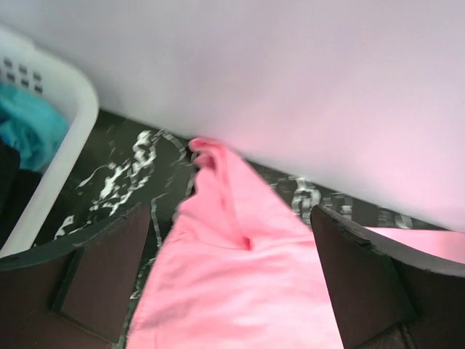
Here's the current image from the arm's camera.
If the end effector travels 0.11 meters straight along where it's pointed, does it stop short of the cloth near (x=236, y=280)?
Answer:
No.
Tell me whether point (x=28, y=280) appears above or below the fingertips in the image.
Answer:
Below.
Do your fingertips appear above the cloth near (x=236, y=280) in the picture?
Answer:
Yes.
